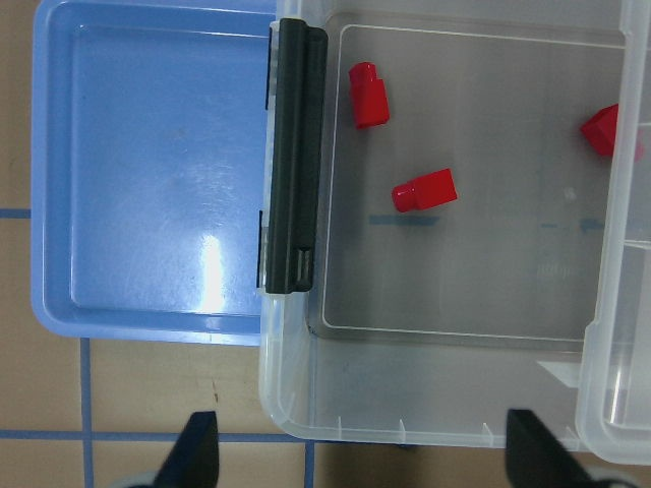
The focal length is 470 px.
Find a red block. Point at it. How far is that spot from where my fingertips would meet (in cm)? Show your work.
Where the fingertips would meet: pixel (364, 414), depth ~ 16.0 cm
Red block: pixel (430, 190), depth ~ 44.9 cm
Forward = object depth - fingertip depth = 44.9 - 16.0 = 28.9 cm
Right of the fingertips ~ 8.5 cm
Down from the fingertips ~ -10.9 cm
Straight-line distance = sqrt(forward**2 + right**2 + down**2) = sqrt(28.9**2 + 8.5**2 + (-10.9)**2) = 32.0 cm
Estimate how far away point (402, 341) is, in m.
0.500
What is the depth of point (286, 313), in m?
0.328
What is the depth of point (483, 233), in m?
0.492
